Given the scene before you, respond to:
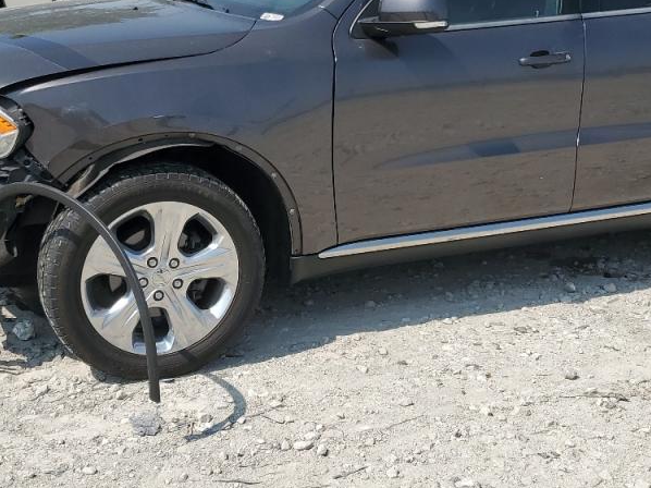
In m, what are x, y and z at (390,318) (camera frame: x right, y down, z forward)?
(0.28, 0.32, 4.86)

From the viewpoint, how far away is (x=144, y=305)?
153 inches

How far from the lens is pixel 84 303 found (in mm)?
3985

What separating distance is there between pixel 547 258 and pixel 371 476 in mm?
2384

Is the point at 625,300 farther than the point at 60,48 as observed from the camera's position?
Yes

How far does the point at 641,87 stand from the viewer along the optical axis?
4833mm

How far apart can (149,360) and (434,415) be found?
1033mm

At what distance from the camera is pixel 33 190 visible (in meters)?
3.79

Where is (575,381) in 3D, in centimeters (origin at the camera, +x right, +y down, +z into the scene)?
(97, 53, 431)

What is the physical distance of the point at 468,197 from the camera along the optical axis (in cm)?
461

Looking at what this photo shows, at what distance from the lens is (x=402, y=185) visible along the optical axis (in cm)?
445

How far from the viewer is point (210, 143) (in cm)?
408

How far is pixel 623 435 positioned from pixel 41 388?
210cm

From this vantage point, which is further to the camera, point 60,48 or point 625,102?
point 625,102

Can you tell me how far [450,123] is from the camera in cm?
446

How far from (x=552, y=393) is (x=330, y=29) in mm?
1620

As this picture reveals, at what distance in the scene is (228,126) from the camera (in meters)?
4.06

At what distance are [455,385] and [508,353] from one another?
15.6 inches

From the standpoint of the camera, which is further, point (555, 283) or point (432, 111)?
point (555, 283)

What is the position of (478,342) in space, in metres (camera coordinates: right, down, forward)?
(0.64, 0.41, 4.63)

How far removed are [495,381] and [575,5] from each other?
1.67 metres
